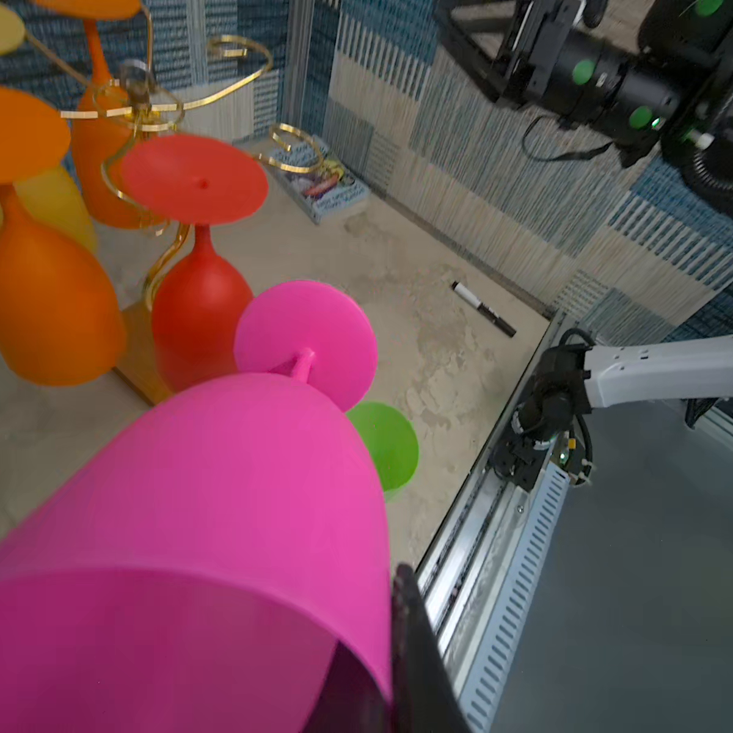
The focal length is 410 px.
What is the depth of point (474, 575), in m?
0.492
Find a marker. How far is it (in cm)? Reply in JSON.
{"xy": [471, 299], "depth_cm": 77.3}
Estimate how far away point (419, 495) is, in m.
0.529
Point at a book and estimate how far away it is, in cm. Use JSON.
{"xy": [328, 192], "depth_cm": 80.7}
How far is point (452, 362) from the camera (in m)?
0.679
